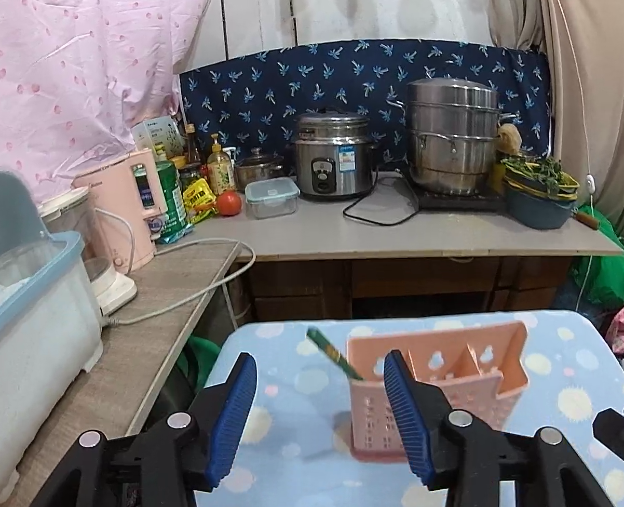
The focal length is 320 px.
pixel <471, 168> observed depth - 78.5 centimetres
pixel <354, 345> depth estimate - 29.7 centimetres
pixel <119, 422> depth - 29.7 centimetres
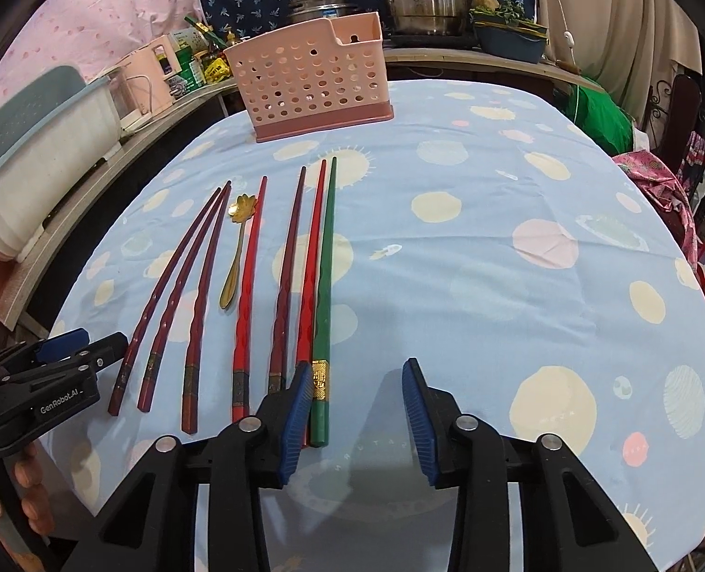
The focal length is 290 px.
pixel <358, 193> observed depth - 21.9 centimetres
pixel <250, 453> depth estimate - 6.6 centimetres
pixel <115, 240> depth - 28.3 centimetres
